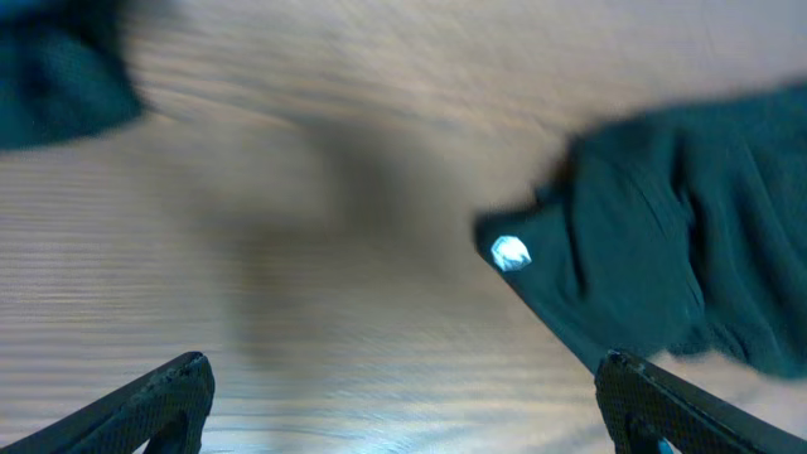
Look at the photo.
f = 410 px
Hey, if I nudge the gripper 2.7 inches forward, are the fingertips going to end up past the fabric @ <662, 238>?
No.
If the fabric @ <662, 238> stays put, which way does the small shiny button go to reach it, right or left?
right
